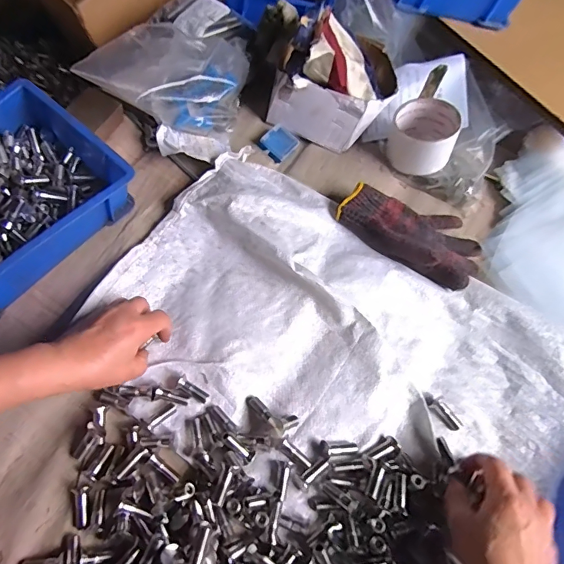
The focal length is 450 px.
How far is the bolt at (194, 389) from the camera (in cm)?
45.6
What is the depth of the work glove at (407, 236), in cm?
54.8
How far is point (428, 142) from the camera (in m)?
0.569
